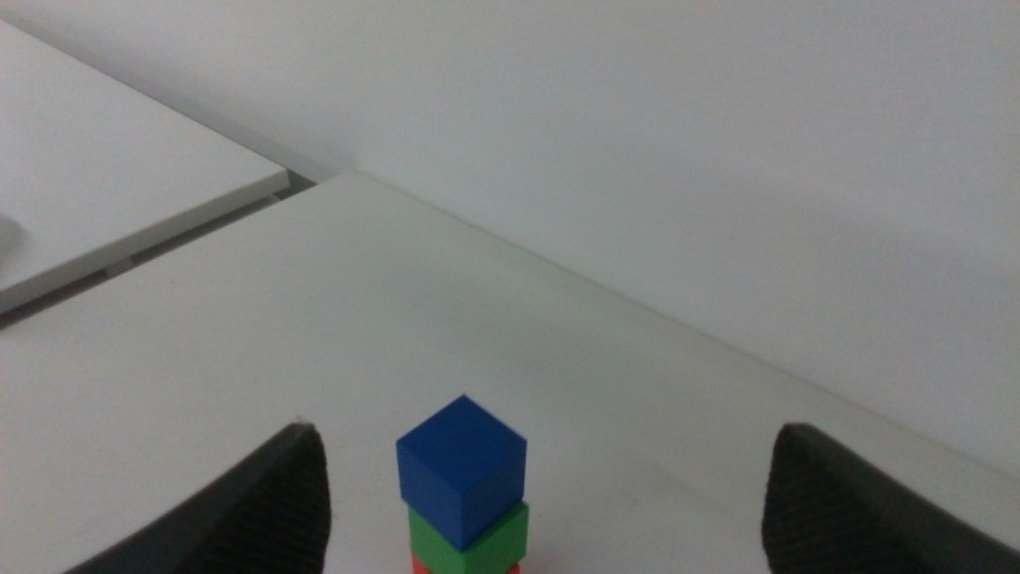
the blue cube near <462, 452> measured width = 0.070 m.
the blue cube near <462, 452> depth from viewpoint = 0.368 m.
